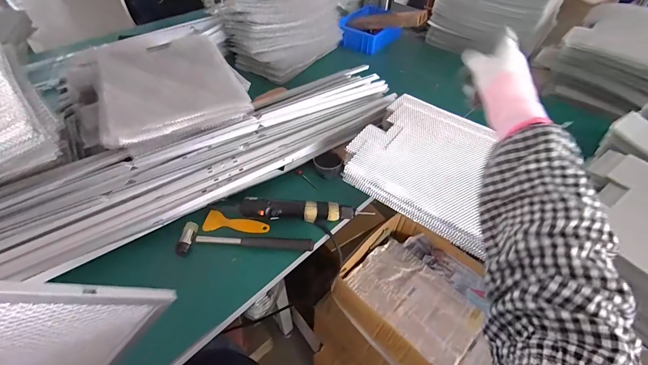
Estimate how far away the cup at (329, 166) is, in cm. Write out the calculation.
Edges: (317, 171), (341, 158)
True size across the line of sight ≈ 6.3 cm
Apparent size = √((341 - 317)² + (171 - 158)²) = 27 px
Focal length ≈ 310 px
Distance from the camera = focal length · true size / apparent size = 310 · 6.3 / 27 = 72.3 cm
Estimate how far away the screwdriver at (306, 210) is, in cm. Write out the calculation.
Edges: (238, 207), (373, 215)
True size across the line of sight ≈ 27.5 cm
Apparent size = √((373 - 238)² + (215 - 207)²) = 135 px
Distance from the camera = focal length · true size / apparent size = 310 · 27.5 / 135 = 63.1 cm
